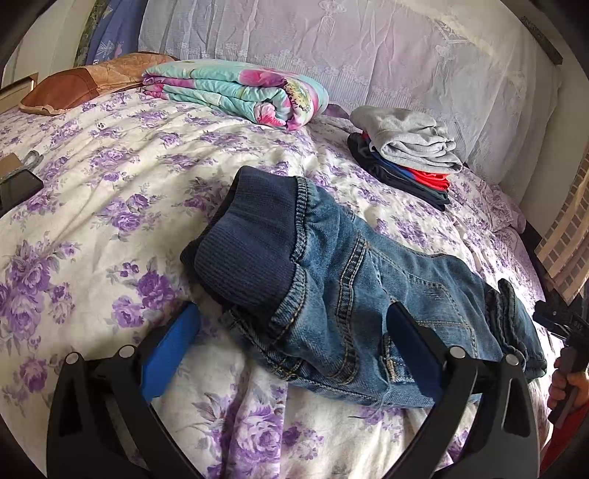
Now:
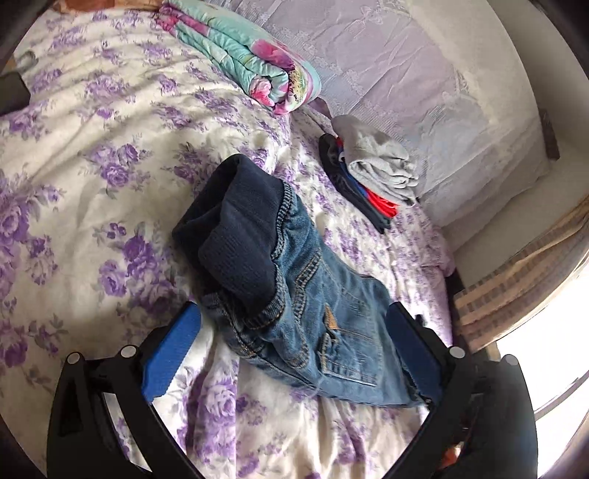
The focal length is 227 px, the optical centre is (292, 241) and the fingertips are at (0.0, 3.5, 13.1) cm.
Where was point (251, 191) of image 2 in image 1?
[256, 195]
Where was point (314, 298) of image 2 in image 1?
[369, 293]
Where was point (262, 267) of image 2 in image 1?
[270, 268]
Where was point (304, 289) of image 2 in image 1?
[352, 286]
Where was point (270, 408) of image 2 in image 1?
[328, 437]
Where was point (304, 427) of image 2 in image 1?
[378, 452]
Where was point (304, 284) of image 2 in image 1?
[351, 280]
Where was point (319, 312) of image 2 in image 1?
[379, 308]
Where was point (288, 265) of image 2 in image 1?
[325, 263]
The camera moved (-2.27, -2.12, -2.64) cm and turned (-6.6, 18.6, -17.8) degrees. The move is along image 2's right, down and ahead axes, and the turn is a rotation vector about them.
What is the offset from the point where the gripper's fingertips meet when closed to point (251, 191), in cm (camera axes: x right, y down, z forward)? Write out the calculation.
Match in image 1: (256, 195)
Lens distortion: small
With the camera's turn undone = (256, 195) rotated by (6.6, -18.6, 17.8) degrees = (195, 138)
Disparity in x = 195 − 251 = -56 px
Pixels from centre = 195 − 292 = -97 px
Depth = (focal length × move right − pixels from centre × move ahead) ÷ disparity = (227 × (-2.27) − (-97) × (-2.64)) ÷ (-56) = (-515.29 − 256.08) ÷ (-56) = -771.37 ÷ (-56) = 13.8 cm
Right of the camera = (x − centre x) × depth ÷ focal length = (251 − 292) × 13.8 ÷ 227 = -2.5 cm
Down from the camera = (y − centre y) × depth ÷ focal length = (191 − 241) × 13.8 ÷ 227 = -3.0 cm
Offset = (right, down, depth) − fingertips = (-2.5, -3.0, 13.8) − (0.0, 3.5, 13.1) = (-2.5, -6.5, 0.7) cm
Between the fingers? no
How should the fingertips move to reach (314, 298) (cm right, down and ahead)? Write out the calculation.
Match in image 1: (369, 293)
Lens distortion: small
With the camera's turn undone = (369, 293) rotated by (6.6, -18.6, 17.8) degrees = (279, 273)
Disparity in x = 279 − 314 = -35 px
Pixels from centre = 279 − 292 = -13 px
Depth = (focal length × move right − pixels from centre × move ahead) ÷ disparity = (227 × (-2.27) − (-13) × (-2.64)) ÷ (-35) = (-515.29 − 34.32) ÷ (-35) = -549.61 ÷ (-35) = 15.7 cm
Right of the camera = (x − centre x) × depth ÷ focal length = (314 − 292) × 15.7 ÷ 227 = 1.5 cm
Down from the camera = (y − centre y) × depth ÷ focal length = (298 − 241) × 15.7 ÷ 227 = 3.9 cm
Offset = (right, down, depth) − fingertips = (1.5, 3.9, 15.7) − (0.0, 3.5, 13.1) = (1.5, 0.4, 2.6) cm
Between the fingers? no
